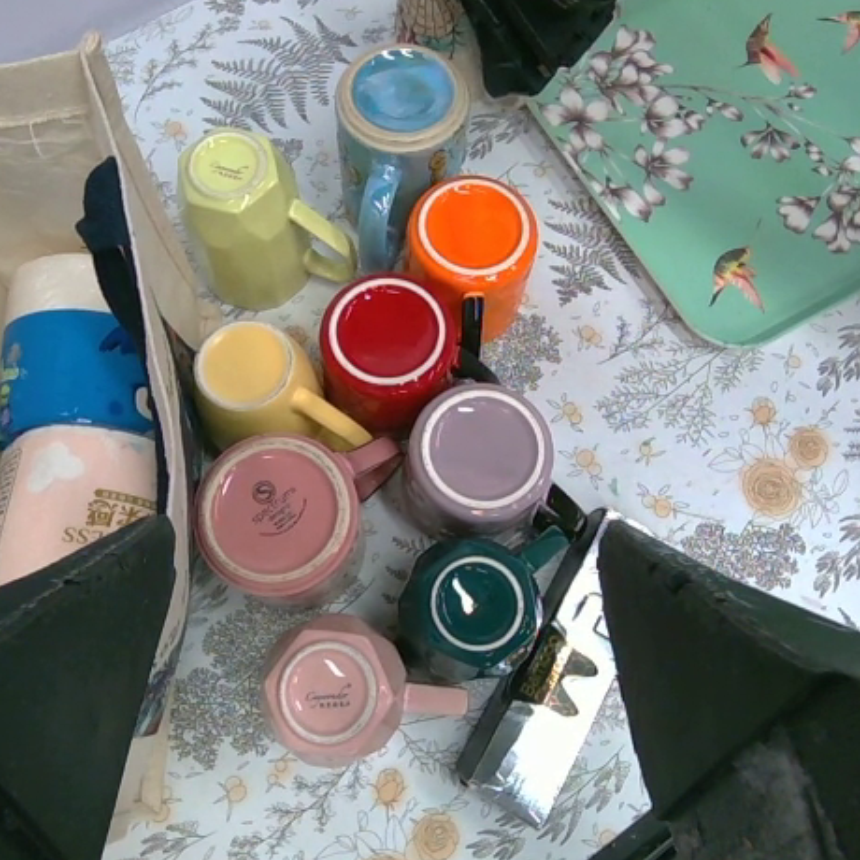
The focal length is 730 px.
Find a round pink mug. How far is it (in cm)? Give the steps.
Location: (277, 501)
Edge pixels: (294, 605), (300, 437)
Apparent size = √((300 − 294)² + (605 − 437)²) = 168 px
Real size ≈ 8.7 cm
Depth = focal length × real size ÷ apparent size = 730 × 8.7 ÷ 168 = 37.8 cm
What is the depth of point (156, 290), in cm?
40.3
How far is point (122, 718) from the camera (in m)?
0.123
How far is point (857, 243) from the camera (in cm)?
54.6
